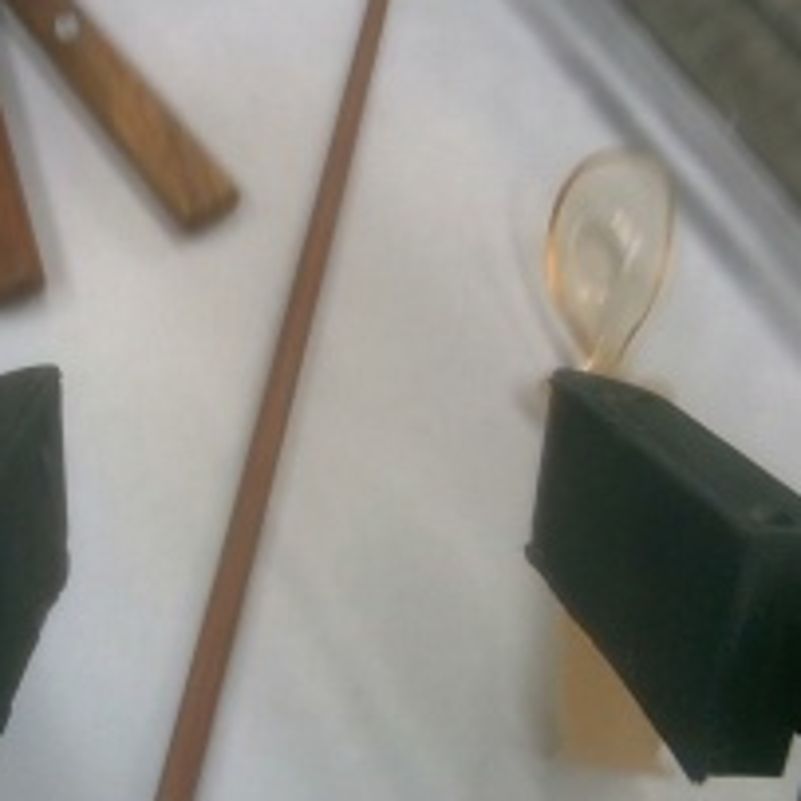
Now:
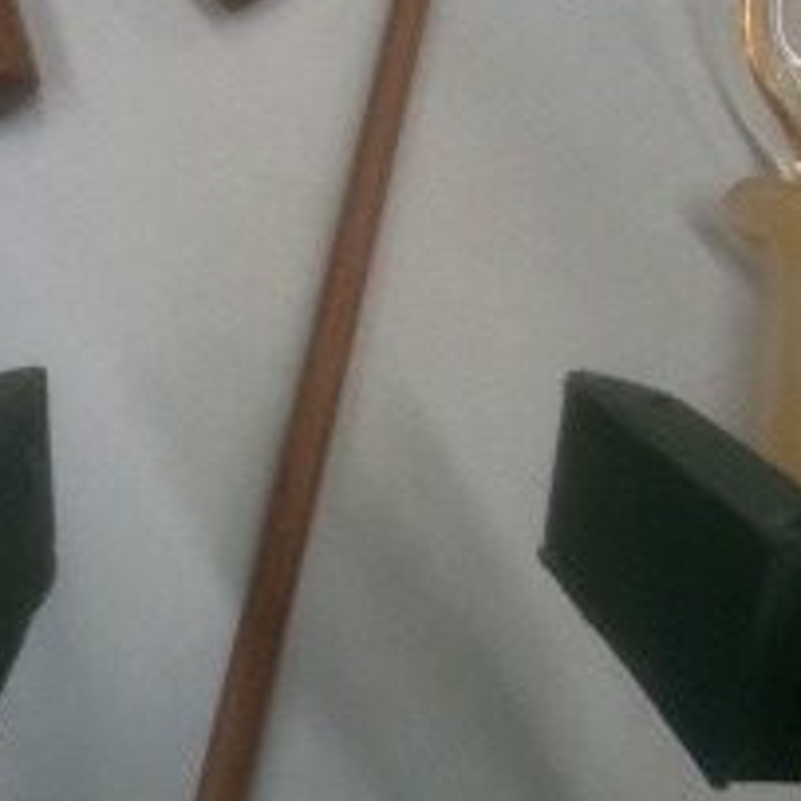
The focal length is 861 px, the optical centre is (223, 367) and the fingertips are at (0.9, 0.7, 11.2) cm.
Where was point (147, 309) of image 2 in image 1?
[121, 455]
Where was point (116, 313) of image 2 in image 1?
[97, 458]
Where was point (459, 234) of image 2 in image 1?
[352, 406]
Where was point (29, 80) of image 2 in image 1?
[38, 282]
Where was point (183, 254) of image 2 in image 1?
[149, 415]
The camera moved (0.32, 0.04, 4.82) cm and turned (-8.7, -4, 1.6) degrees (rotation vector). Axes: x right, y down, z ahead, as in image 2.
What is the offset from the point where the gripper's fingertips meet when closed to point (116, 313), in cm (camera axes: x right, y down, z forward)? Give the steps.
In image 1: (97, 458)
Lens distortion: small
Corrected for the turn = (97, 458) rotated by (8.7, 4, -1.6) degrees = (159, 329)
Disparity in x = 159 - 116 = 43 px
Pixels from centre = 159 - 223 = -64 px
Depth = (focal length * move right - pixels from centre * move ahead) / disparity = (861 * 0.32 - (-64) * 4.82) / 43 = (275.52 - (-308.48)) / 43 = 584 / 43 = 13.6 cm
Right of the camera = (x - centre x) * depth / focal length = (116 - 223) * 13.6 / 861 = -1.7 cm
Down from the camera = (y - centre y) * depth / focal length = (313 - 367) * 13.6 / 861 = -0.9 cm
From the fingertips = (right, down, depth) - fingertips = (-1.7, -0.9, 13.6) - (0.9, 0.7, 11.2) = (-2.6, -1.6, 2.4) cm
Between the fingers? no
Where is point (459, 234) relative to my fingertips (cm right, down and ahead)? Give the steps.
In image 1: (352, 406)
Lens distortion: small
Corrected for the turn = (352, 406) rotated by (8.7, 4, -1.6) degrees = (414, 270)
Disparity in x = 414 - 459 = -45 px
Pixels from centre = 414 - 223 = 191 px
Depth = (focal length * move right - pixels from centre * move ahead) / disparity = (861 * 0.32 - 191 * 4.82) / (-45) = (275.52 - 920.62) / (-45) = -645.1 / (-45) = 14.3 cm
Right of the camera = (x - centre x) * depth / focal length = (459 - 223) * 14.3 / 861 = 3.9 cm
Down from the camera = (y - centre y) * depth / focal length = (234 - 367) * 14.3 / 861 = -2.2 cm
From the fingertips = (right, down, depth) - fingertips = (3.9, -2.2, 14.3) - (0.9, 0.7, 11.2) = (3.0, -2.9, 3.1) cm
Between the fingers? no
